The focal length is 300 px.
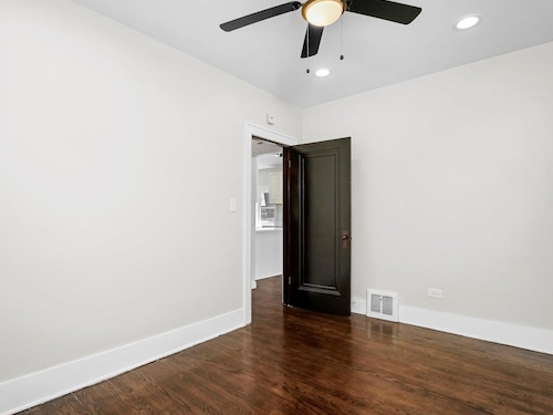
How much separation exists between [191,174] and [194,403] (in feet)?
6.18

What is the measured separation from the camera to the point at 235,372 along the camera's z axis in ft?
7.55

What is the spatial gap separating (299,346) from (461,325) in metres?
1.74

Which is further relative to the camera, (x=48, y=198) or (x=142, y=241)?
(x=142, y=241)

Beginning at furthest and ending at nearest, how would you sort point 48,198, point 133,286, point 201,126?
point 201,126 > point 133,286 > point 48,198

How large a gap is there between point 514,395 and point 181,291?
2.60 meters

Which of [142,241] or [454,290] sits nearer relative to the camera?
[142,241]

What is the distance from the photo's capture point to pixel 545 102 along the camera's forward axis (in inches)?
116

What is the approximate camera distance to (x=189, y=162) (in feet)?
9.30

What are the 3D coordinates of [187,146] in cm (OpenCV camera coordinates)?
(-86, -58, 282)

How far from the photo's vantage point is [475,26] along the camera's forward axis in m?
2.60

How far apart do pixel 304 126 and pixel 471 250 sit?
255 centimetres

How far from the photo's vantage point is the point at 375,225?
3.82 meters

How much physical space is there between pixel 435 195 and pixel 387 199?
0.50 metres

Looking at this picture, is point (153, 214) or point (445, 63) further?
point (445, 63)

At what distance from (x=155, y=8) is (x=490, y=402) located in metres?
3.57

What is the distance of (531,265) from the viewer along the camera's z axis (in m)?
2.96

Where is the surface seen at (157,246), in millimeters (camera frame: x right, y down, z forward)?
(-1051, 342, 2550)

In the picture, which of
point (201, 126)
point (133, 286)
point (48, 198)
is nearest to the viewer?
point (48, 198)

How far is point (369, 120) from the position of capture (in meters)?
3.89

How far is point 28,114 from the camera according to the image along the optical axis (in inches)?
71.9

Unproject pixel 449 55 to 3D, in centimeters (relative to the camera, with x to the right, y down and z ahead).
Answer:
(166, -147, 310)

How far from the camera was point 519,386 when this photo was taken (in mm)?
2263
